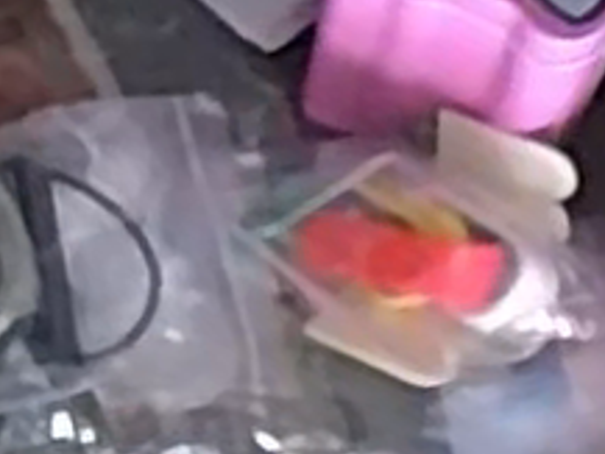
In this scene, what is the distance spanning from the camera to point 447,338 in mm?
526

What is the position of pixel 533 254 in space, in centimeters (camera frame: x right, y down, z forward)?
(6.0, 0.7, 52.2)

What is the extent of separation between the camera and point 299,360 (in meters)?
0.55

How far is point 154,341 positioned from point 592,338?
115 mm

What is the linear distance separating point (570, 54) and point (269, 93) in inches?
4.18

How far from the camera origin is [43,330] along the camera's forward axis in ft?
1.63

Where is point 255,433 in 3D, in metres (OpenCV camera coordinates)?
(-0.013, 0.056, 0.536)

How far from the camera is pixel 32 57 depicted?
1.848 ft

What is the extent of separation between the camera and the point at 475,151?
1.795 feet

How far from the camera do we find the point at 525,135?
1.806 ft

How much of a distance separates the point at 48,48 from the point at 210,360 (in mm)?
103

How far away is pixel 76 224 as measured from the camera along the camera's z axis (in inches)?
21.52

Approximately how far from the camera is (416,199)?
526 mm

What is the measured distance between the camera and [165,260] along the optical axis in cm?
53.9

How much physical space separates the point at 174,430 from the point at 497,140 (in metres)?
0.12

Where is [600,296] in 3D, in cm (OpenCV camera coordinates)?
(7.7, 1.8, 52.3)
